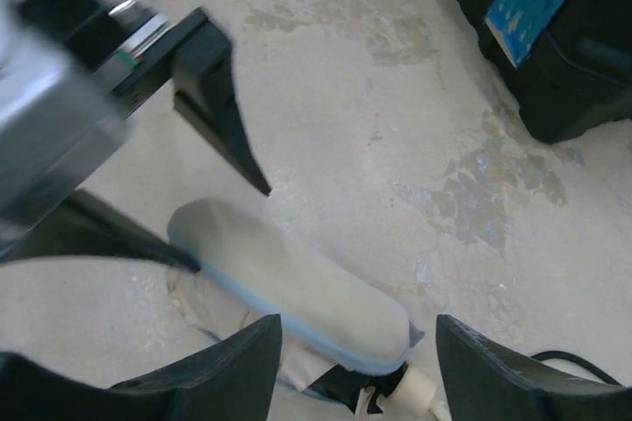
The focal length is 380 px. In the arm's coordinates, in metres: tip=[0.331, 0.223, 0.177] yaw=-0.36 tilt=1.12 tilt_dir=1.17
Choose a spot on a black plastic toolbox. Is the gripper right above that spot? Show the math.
Black plastic toolbox: pixel (624, 54)
Where the gripper would land: (345, 331)
Offset right in the image ≈ 0.199 m
Offset up in the image ≈ 0.190 m
Image right, in the arm's axes = (cos(yaw), sin(yaw)) = (cos(-0.36), sin(-0.36)) = (0.936, -0.352)
Image up, in the arm's axes = (-sin(yaw), cos(yaw)) = (0.352, 0.936)
Move = offset right × image right + offset up × image up = 0.199 × (0.936, -0.352) + 0.190 × (0.352, 0.936) = (0.253, 0.108) m
New position = tip + move = (0.331, 0.223) + (0.253, 0.108) = (0.584, 0.331) m
Length of the move = √(0.253² + 0.108²) = 0.275 m
Lined up (within 0.02 m)? 0.275 ≥ 0.02, so no
